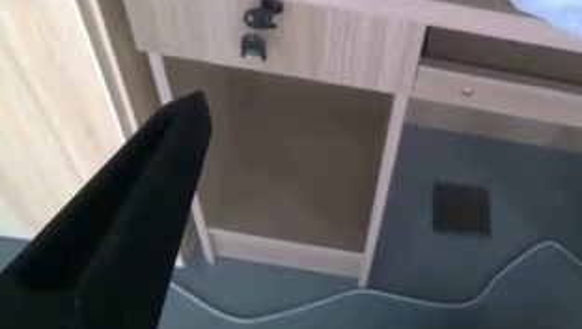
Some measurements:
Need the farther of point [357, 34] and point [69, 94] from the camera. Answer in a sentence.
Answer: That's point [69, 94].
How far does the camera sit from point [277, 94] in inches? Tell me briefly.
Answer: Looks like 46.3 inches.
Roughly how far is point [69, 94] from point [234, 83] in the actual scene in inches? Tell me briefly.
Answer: Around 12.2 inches, point to point.
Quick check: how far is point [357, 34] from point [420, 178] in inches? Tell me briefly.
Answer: Close to 26.3 inches.
